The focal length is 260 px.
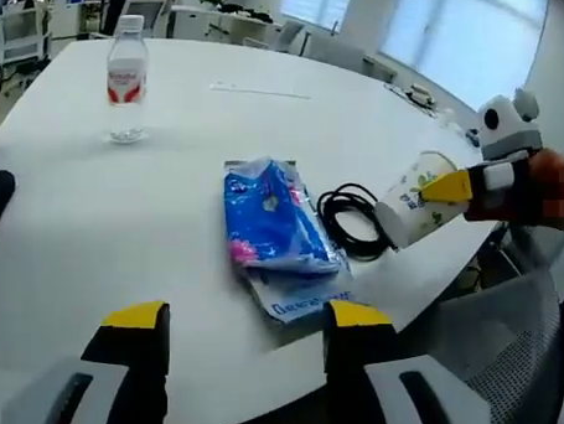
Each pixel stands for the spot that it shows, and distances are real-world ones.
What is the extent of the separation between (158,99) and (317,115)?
1.182ft

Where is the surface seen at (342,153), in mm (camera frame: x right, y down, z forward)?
(118, -110, 484)

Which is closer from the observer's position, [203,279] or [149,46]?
[203,279]

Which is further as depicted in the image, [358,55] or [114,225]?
[358,55]

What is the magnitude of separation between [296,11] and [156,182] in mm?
4351

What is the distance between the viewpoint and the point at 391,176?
1.603 feet

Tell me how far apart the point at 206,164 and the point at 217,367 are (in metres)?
0.248

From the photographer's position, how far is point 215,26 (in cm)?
288.2

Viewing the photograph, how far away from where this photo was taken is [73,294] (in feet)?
0.511

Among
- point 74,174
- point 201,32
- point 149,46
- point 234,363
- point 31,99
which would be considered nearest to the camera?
point 234,363

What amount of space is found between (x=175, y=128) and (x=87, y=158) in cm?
14.9

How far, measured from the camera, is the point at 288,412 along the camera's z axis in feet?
0.535

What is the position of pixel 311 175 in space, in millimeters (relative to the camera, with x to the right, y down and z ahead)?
(45, -54, 392)

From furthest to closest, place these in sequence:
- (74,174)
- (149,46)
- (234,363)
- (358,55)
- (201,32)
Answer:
(201,32)
(358,55)
(149,46)
(74,174)
(234,363)

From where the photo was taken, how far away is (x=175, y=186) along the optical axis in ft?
0.927

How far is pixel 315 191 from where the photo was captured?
0.365m

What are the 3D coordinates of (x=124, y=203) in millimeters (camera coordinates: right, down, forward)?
(-163, -6, 239)

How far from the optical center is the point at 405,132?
78.5cm

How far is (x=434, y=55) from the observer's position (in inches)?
78.87

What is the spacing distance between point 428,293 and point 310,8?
4.207 metres

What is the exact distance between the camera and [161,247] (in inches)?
8.76

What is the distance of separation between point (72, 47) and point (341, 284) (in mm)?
1026
